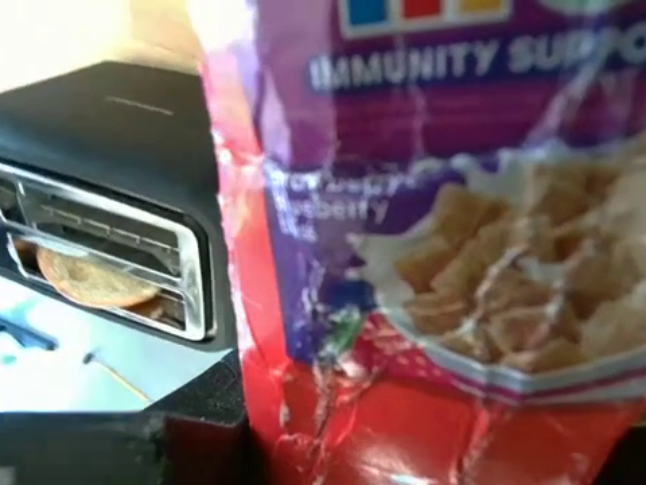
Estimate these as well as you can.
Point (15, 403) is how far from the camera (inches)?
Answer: 120.9 in.
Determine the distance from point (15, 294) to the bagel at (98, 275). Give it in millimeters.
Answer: Around 2588 mm.
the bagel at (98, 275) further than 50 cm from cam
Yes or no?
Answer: No
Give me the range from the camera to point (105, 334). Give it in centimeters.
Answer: 228.4 cm, roughly.
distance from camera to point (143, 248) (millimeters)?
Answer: It's about 268 mm away.
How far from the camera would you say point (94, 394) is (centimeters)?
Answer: Estimated at 266.0 cm.
